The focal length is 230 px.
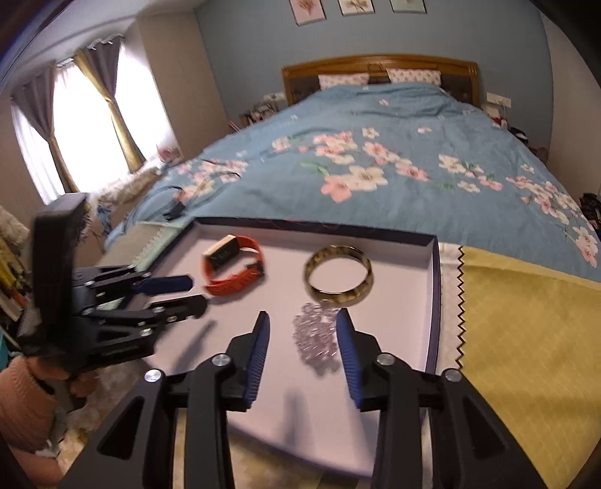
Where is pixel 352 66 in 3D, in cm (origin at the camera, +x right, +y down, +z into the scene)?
(43.5, -167.9, 143.5)

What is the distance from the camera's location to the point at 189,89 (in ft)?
5.942

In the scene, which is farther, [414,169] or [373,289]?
[414,169]

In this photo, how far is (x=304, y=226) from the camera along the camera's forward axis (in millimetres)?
232

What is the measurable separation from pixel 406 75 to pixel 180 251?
1.952 m

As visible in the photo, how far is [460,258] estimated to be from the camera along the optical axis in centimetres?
18.2

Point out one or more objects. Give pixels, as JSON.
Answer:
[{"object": "clear bead bracelet", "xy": [317, 339]}, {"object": "window", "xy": [86, 132]}, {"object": "orange watch", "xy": [233, 271]}, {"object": "tortoiseshell bangle", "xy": [340, 277]}]

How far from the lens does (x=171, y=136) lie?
189.8cm

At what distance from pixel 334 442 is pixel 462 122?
4.469ft

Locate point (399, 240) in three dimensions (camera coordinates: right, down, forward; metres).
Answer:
(0.089, -0.018, 0.197)

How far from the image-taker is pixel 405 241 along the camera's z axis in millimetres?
195

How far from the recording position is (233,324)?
0.194 m

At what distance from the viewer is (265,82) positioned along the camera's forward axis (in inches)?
75.50

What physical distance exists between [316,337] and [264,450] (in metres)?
0.096

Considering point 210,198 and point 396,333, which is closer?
point 396,333

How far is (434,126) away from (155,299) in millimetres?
1155

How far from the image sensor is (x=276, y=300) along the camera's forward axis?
205 mm

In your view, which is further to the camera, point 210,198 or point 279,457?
point 210,198
